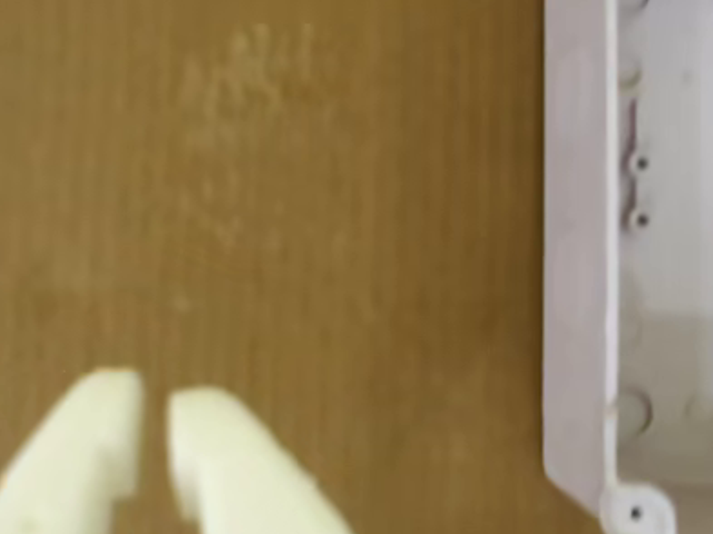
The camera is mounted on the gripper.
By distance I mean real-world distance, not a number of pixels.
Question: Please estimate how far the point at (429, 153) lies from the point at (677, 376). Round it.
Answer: 6 centimeters.

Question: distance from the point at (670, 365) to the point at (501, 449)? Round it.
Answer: 3 centimeters.

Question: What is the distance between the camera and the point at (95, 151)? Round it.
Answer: 26 centimeters.

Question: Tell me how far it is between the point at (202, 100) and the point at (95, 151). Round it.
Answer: 2 centimeters.

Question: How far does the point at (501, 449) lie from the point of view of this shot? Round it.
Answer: 27 centimeters.

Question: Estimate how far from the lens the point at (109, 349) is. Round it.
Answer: 26 centimeters.

